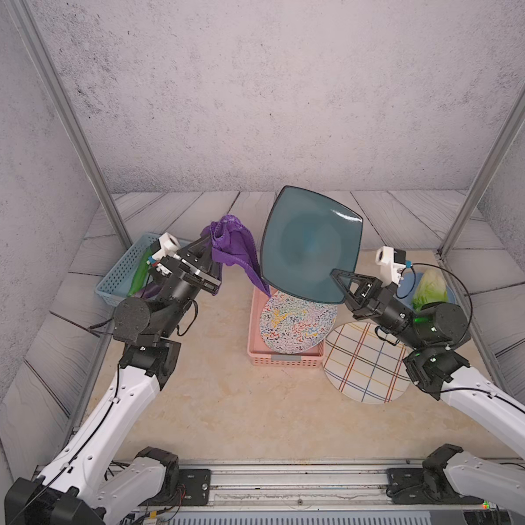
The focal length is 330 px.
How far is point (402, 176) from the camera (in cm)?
104.4
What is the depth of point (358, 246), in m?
0.612
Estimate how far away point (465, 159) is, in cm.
99.5
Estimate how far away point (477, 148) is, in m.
0.973
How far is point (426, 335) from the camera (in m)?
0.529
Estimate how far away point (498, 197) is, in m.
0.986
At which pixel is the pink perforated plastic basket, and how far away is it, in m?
(259, 355), 0.889 m
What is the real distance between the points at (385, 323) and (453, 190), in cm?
73.2
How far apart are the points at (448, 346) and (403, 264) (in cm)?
16.3
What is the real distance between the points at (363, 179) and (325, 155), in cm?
15.3
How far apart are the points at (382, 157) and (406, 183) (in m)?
0.136
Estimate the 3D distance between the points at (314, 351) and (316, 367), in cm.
5.9
